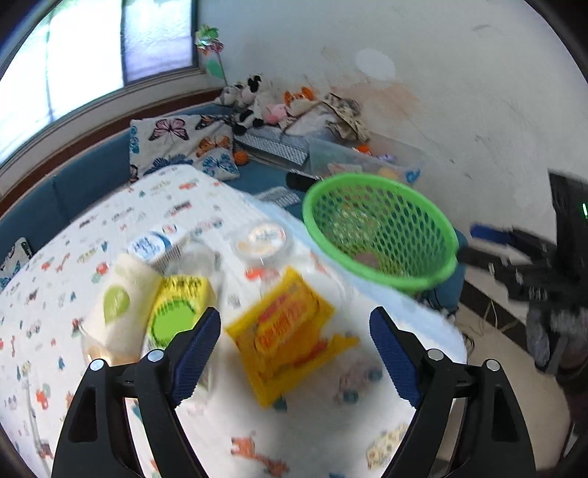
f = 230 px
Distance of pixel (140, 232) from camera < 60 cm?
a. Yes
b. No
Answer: a
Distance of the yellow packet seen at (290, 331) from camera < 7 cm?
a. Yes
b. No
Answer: b
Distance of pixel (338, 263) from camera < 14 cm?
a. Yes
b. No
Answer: b
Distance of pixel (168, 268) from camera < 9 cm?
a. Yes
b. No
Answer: b
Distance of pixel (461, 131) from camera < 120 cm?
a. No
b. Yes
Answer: b
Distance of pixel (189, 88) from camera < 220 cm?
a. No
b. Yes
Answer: b
